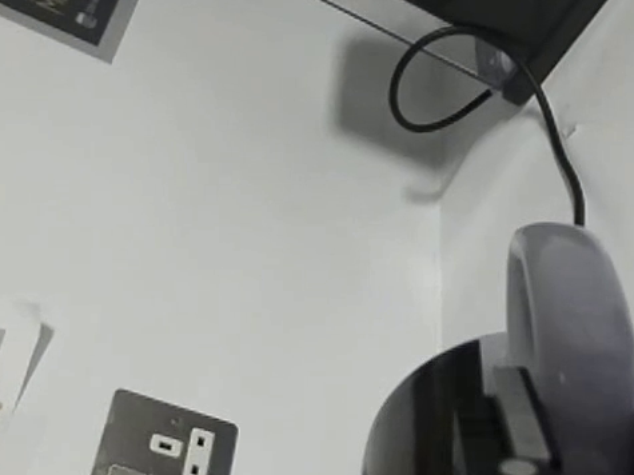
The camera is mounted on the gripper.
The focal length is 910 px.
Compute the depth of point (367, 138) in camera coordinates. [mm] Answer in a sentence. Relative to the camera, point (367, 138) sits at a depth of 912 millimetres.
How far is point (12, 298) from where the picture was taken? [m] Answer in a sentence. The estimated depth of point (12, 298) from the camera is 0.613 metres.
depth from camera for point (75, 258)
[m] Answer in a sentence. The range from the camera to point (75, 258) is 0.657 metres.
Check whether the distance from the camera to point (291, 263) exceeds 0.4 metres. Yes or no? yes
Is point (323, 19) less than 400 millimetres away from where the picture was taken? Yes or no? no
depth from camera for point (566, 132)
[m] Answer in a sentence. In this image, the depth of point (566, 132) is roughly 0.693 metres.
